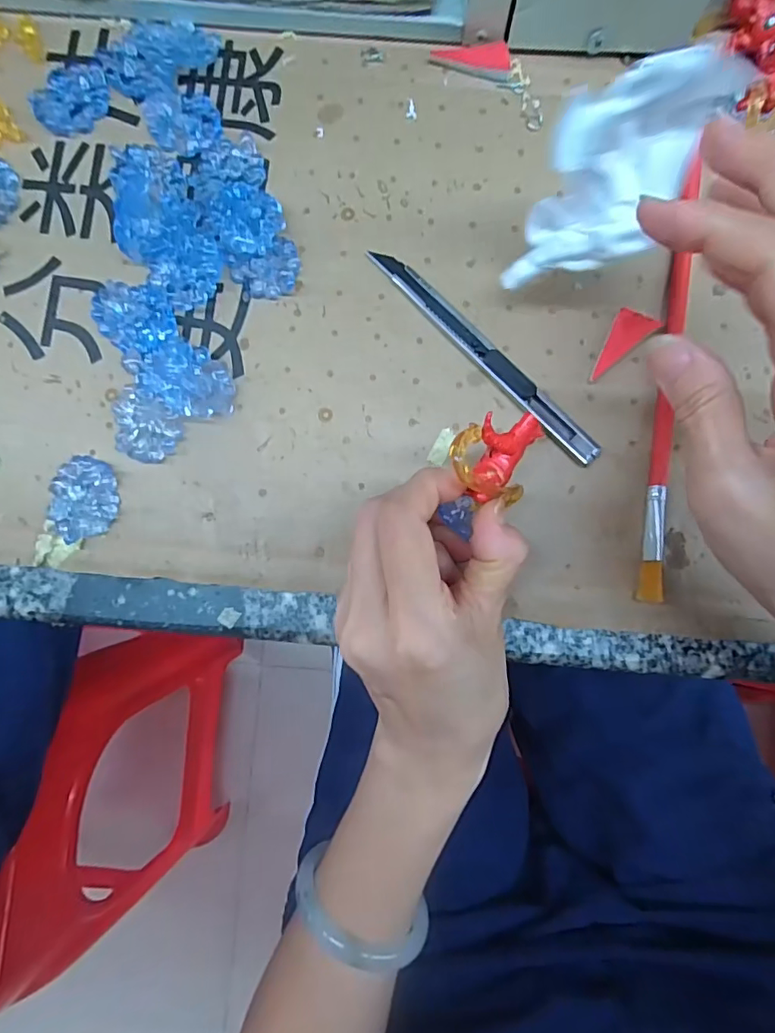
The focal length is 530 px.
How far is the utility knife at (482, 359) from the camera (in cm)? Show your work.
Edge pixels: (379, 253), (593, 462)
True span parallel to the image plane ≈ 13.7 cm
Apparent span = sqrt((593 - 379)^2 + (462 - 253)^2) = 299 px
Depth = focal length * true span / apparent span = 530 * 13.7 / 299 = 24.3 cm
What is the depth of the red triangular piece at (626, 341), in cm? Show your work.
Edge pixels: (589, 381), (663, 324)
True span parallel to the image plane ≈ 4.3 cm
Apparent span = sqrt((663 - 589)^2 + (381 - 324)^2) = 93 px
Depth = focal length * true span / apparent span = 530 * 4.3 / 93 = 24.5 cm
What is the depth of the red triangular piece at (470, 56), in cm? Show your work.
Edge pixels: (430, 56), (510, 56)
True span parallel to the image plane ≈ 3.9 cm
Apparent span = 510 - 430 = 80 px
Depth = focal length * true span / apparent span = 530 * 3.9 / 80 = 25.8 cm
